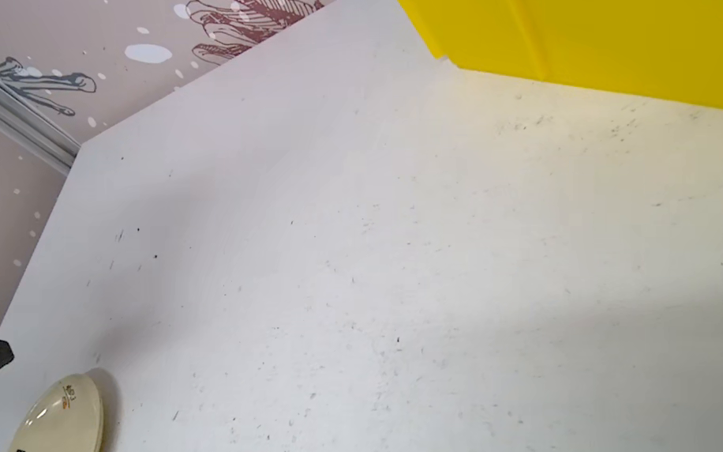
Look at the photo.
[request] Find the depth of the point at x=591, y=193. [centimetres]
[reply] 30.0 cm
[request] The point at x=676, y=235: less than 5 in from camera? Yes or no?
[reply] No
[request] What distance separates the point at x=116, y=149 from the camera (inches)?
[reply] 29.8 in
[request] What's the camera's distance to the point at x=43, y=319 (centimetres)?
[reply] 62.9 cm
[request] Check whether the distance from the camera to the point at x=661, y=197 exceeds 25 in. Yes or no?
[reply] No
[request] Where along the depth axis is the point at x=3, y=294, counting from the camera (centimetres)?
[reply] 77.6 cm
